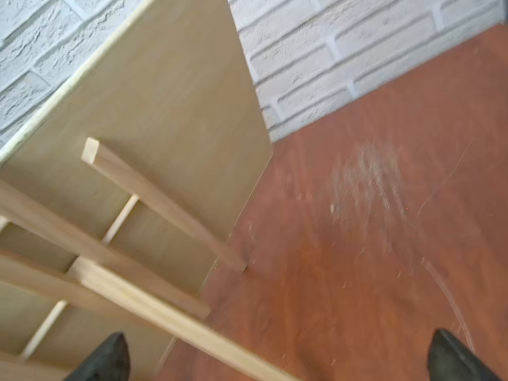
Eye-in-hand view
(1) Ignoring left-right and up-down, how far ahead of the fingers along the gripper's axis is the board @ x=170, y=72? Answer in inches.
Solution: 7.4 in
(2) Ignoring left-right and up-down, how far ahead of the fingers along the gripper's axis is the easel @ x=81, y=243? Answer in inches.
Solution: 4.2 in
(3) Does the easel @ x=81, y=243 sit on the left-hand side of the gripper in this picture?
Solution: yes
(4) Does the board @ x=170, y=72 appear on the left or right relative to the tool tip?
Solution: left
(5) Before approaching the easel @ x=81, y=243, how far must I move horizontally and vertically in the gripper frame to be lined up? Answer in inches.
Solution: 5.1 in to the left, then 2.1 in down
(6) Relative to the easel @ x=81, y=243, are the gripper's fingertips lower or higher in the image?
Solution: lower
